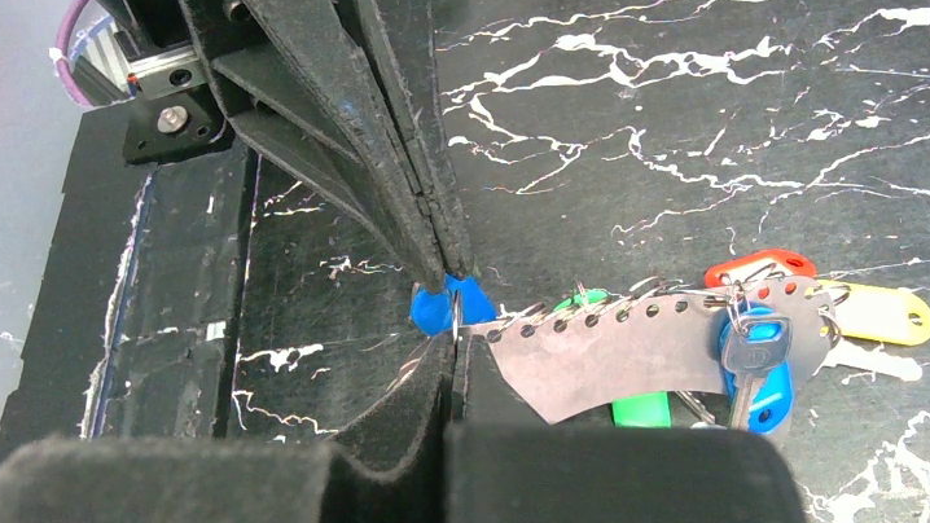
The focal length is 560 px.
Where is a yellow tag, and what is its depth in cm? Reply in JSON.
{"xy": [881, 313], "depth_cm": 21.4}
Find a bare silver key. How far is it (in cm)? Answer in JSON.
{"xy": [873, 361], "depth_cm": 21.0}
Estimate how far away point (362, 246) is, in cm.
27.8
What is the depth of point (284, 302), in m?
0.274
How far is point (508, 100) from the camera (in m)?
0.297
